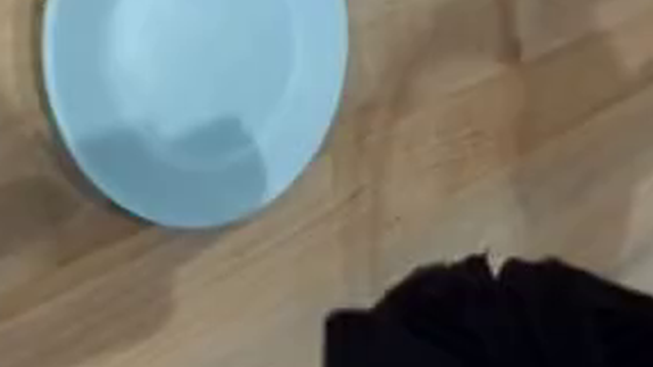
Question: How far is the point at (312,76) from where the picture was taken?
Answer: 11.6 inches.

Question: Which is nearest the camera out of the point at (492,121) and the point at (171,356)?
Answer: The point at (171,356).

Question: Order the point at (196,133) and the point at (449,249) by distance to the camera: which is closest?
Answer: The point at (196,133).

Question: Compare the point at (235,133) with the point at (394,58): which one is closer to the camera?
Answer: The point at (235,133).

Question: From the point at (235,133), how far is the point at (394,58)?
Answer: 3.4 inches.

Question: What's the 3D distance the point at (492,121) to the point at (312,76)?
Answer: 4.8 inches.

